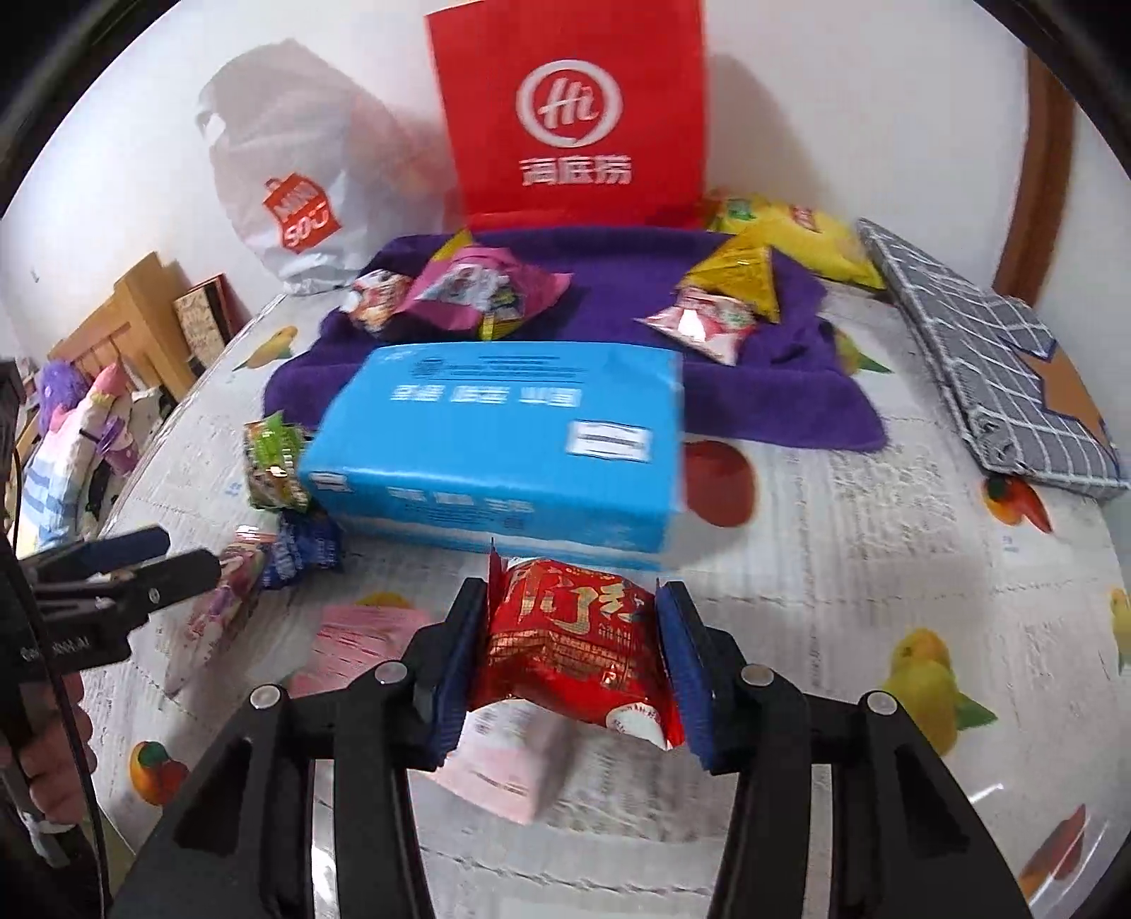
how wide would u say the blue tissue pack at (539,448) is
About 9.0 cm
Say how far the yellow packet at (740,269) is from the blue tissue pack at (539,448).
About 21.1 cm
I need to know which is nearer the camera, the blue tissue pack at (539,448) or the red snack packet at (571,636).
The red snack packet
